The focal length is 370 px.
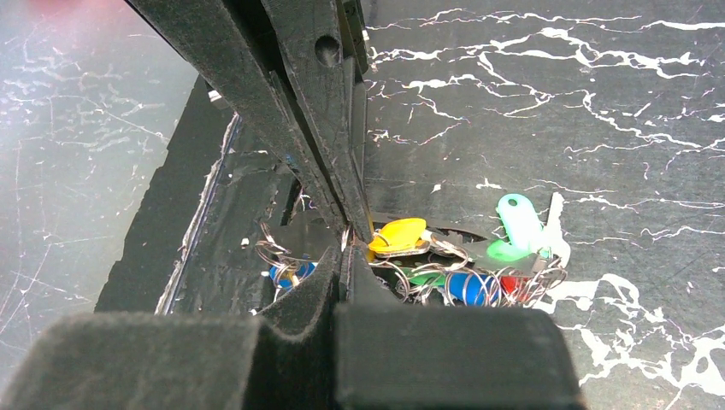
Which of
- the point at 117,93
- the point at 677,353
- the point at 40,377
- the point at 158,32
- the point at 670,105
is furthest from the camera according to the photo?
the point at 117,93

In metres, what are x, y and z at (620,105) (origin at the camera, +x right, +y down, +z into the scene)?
(0.187, -0.075, 0.267)

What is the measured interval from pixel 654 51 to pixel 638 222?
153mm

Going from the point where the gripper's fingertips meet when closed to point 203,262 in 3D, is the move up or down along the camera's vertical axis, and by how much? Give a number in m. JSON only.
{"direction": "down", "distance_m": 0.020}

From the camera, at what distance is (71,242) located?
0.926ft

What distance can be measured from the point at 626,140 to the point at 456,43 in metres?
0.15

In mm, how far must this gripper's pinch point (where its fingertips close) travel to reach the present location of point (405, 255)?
37

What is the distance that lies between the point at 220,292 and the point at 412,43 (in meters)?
0.26

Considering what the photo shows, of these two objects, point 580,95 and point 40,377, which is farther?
point 580,95

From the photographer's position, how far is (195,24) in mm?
103

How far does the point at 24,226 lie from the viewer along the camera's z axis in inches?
11.67

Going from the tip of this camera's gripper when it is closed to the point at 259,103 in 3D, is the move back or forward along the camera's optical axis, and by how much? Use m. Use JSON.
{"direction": "back", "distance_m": 0.026}

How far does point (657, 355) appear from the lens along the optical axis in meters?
0.20

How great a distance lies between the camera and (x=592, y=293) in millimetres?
213

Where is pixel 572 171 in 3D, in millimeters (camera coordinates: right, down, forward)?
(142, -25, 249)

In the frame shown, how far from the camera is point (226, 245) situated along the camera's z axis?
265 millimetres

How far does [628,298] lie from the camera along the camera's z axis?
8.24 inches

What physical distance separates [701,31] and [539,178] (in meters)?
0.19

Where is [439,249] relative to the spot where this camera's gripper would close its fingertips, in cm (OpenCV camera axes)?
(4.4, 0.2, 2.7)

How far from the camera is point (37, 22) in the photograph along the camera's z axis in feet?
1.43

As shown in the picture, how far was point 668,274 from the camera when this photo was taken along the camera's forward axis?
0.21 m

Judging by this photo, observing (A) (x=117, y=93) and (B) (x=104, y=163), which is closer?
(B) (x=104, y=163)

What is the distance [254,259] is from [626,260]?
0.773ft

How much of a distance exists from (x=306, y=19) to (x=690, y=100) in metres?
0.29

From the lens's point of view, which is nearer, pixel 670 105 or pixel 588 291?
pixel 588 291

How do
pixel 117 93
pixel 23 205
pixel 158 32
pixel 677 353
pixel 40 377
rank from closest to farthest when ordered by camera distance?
pixel 40 377, pixel 158 32, pixel 677 353, pixel 23 205, pixel 117 93

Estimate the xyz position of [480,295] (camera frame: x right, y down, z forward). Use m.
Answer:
(0.058, 0.043, 0.185)
